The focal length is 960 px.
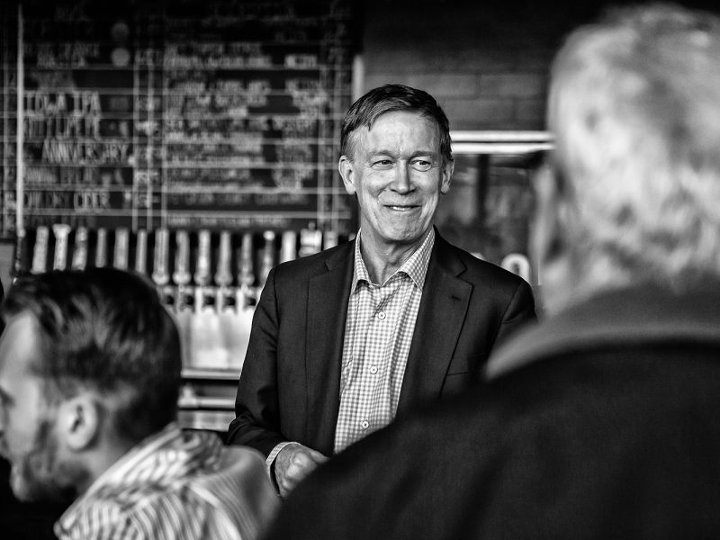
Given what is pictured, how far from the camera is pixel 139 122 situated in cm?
448

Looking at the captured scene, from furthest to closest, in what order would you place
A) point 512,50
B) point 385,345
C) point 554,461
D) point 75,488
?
point 512,50, point 385,345, point 75,488, point 554,461

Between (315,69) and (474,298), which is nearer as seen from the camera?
(474,298)

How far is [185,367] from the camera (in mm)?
4221

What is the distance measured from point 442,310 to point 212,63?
2776 millimetres

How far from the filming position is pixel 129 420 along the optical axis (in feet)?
4.11

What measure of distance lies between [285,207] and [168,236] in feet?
1.79

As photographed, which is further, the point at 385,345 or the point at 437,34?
the point at 437,34

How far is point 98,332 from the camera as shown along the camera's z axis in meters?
1.25

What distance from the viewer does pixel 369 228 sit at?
2141 millimetres

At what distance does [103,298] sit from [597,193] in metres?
0.73

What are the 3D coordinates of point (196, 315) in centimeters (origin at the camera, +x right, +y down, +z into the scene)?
(-71, 20, 419)

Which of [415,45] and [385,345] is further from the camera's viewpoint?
[415,45]

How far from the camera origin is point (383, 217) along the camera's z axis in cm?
209

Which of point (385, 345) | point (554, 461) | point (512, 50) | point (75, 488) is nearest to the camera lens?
point (554, 461)

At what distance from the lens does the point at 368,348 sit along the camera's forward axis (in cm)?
205

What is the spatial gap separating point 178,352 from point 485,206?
10.3 feet

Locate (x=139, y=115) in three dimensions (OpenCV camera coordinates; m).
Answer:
(-1.02, -0.72, 4.48)

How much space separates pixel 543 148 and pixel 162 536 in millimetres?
3466

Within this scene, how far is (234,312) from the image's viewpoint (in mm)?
4209

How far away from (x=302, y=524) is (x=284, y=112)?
378 centimetres

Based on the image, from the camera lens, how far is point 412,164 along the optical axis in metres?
2.11

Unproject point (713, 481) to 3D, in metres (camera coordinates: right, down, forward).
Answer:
(0.24, 0.15, 0.66)
